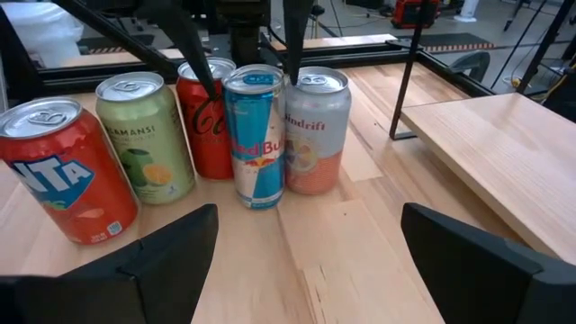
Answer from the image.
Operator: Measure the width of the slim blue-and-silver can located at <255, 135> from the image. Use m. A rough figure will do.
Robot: I'd say 0.05 metres.
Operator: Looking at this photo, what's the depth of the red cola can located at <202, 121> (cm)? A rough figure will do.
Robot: It's roughly 28 centimetres from the lens.
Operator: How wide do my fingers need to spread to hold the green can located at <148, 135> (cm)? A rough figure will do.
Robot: Somewhere near 6 centimetres.
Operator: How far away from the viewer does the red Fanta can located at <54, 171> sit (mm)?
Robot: Roughly 207 millimetres.
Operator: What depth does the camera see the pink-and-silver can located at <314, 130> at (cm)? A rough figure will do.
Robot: Close to 27 centimetres.
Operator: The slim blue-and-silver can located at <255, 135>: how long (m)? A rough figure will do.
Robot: 0.14 metres end to end.
